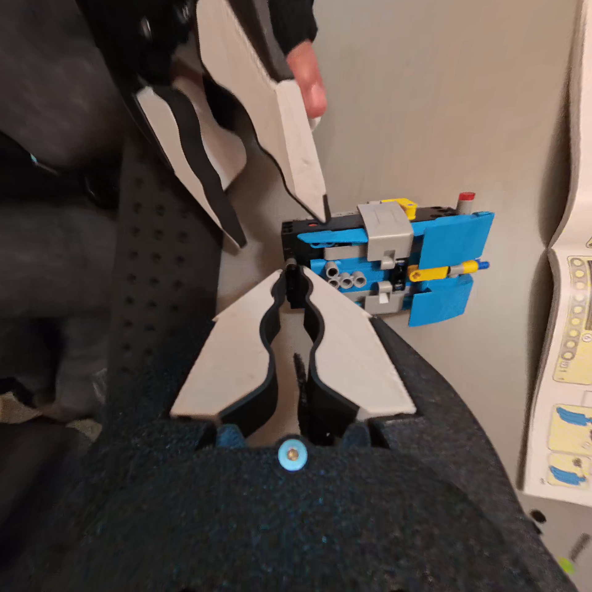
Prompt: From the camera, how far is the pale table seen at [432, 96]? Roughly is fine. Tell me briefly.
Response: Along the camera's viewing axis, the pale table seen at [432, 96] is 19 cm out.

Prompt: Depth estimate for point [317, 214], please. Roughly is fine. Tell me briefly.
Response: In camera coordinates, point [317, 214] has a depth of 14 cm.

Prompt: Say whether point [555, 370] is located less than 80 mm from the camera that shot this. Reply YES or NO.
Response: NO

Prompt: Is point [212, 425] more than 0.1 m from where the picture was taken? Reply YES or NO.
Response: NO

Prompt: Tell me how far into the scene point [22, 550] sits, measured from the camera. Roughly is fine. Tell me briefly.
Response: Point [22, 550] appears at a camera distance of 18 cm.

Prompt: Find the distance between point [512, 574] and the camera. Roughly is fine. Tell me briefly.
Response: Relative to the camera, point [512, 574] sits at a depth of 4 cm.

